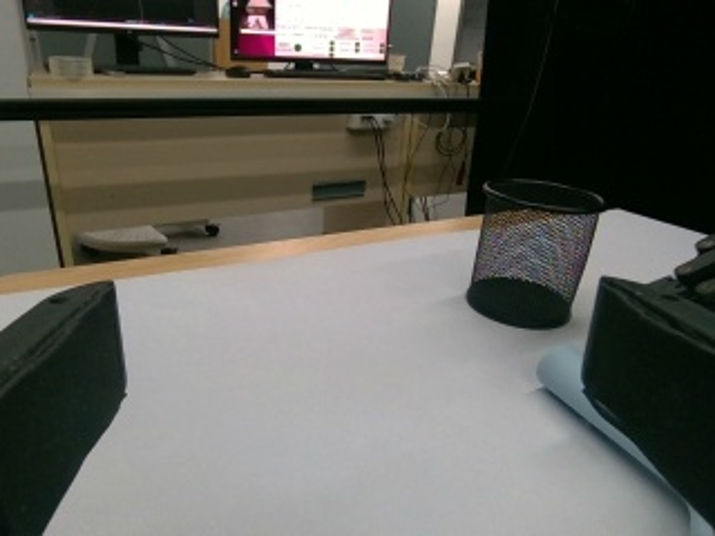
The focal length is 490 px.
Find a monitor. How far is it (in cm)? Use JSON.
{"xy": [302, 32], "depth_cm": 175.4}
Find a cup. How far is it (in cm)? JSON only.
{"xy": [539, 215], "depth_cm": 33.9}
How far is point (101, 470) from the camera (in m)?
0.233
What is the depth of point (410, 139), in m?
1.732
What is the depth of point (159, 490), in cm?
22.3
